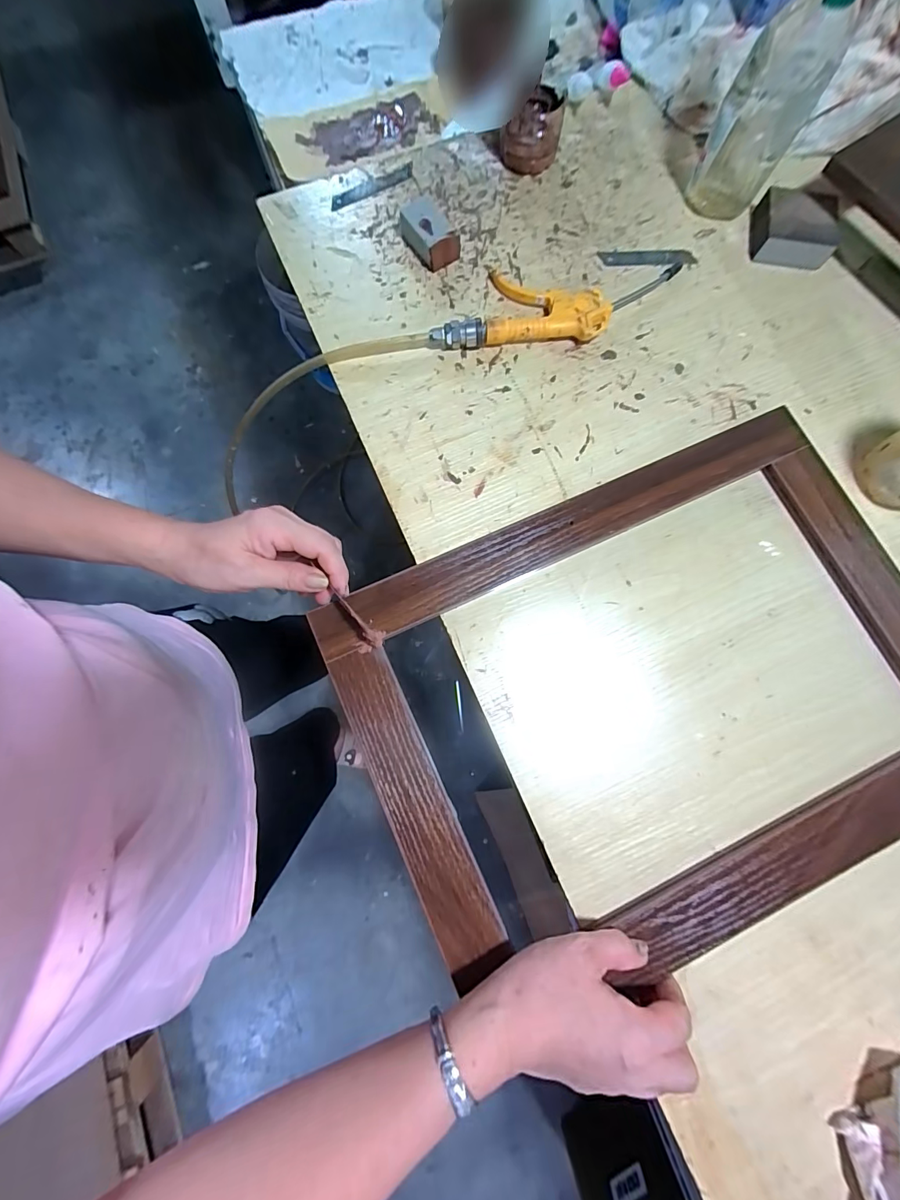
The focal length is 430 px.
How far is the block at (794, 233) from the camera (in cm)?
43.6
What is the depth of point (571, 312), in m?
0.408
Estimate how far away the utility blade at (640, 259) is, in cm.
44.9
